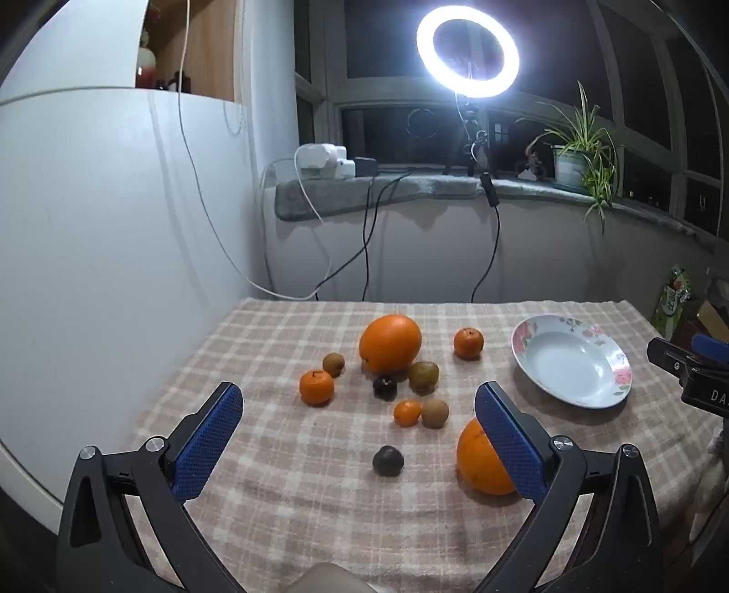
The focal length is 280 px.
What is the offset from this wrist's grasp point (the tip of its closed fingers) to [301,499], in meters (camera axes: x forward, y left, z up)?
(0.049, 0.045, -0.121)

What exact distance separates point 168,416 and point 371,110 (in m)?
1.344

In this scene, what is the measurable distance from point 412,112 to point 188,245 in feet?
3.804

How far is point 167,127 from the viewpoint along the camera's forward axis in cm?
26.4

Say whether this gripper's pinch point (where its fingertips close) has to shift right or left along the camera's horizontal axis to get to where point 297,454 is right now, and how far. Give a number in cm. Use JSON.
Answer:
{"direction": "left", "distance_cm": 5.5}

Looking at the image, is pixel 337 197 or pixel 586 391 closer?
pixel 586 391

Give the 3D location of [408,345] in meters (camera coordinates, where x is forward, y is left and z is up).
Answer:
(0.294, -0.053, -0.046)

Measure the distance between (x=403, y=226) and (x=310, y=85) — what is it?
75.2 centimetres

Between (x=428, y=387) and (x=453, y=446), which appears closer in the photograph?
(x=453, y=446)

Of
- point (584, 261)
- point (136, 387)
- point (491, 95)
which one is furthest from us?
point (584, 261)

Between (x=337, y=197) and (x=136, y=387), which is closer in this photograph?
(x=136, y=387)

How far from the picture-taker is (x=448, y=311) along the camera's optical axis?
16.81 inches

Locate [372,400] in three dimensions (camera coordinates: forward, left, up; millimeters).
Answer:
(281, -13, -102)

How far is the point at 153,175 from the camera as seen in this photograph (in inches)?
10.33

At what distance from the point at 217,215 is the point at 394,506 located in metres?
0.480

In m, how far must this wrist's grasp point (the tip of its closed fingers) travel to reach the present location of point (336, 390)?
0.180

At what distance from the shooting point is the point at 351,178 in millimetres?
520

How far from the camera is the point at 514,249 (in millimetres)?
539

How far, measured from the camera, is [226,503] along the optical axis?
168mm

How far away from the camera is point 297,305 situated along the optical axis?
469mm

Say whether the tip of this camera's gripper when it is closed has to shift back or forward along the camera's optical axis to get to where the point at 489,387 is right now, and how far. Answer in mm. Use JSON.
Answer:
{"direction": "back", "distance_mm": 34}

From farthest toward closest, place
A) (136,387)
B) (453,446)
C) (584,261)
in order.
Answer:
(584,261), (136,387), (453,446)

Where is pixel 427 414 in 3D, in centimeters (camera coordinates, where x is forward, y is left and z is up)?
(23.8, -6.3, -10.2)

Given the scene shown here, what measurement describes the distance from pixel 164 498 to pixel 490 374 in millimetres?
328

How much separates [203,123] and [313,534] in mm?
549

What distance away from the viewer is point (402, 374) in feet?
1.029

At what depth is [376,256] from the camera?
59.3cm
